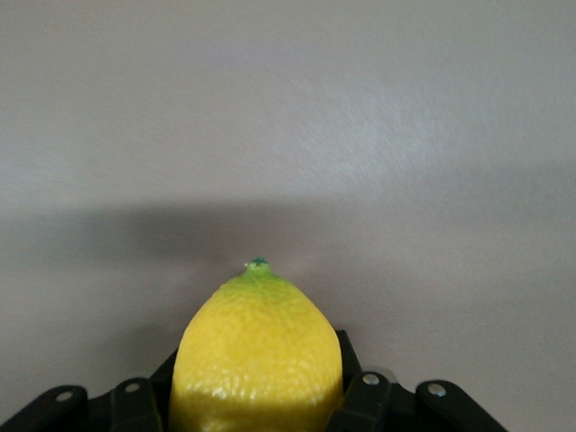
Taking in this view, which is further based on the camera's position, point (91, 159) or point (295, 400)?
point (91, 159)

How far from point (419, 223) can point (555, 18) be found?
0.383 feet

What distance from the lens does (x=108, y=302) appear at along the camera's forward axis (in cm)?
17.7

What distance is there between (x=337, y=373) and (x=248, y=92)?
0.423ft

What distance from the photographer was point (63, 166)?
6.70 inches

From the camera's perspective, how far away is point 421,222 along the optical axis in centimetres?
17.5

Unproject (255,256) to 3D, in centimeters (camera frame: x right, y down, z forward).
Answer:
(-1.8, 2.0, 17.6)

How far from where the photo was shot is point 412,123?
0.558 feet

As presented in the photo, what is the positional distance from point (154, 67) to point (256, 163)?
0.067 metres

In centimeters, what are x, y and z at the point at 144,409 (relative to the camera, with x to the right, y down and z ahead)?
(-4.0, 5.3, 9.5)

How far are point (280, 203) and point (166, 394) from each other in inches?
3.75

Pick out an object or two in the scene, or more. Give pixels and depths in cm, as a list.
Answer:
- lemon (256, 355): 10.8 cm

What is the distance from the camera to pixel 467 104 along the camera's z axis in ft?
0.556

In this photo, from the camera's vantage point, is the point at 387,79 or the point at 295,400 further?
the point at 387,79

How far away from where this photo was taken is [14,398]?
0.596 ft

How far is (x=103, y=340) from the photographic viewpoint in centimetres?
17.9

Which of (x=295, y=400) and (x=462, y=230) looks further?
(x=462, y=230)

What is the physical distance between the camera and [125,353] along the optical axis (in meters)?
0.180
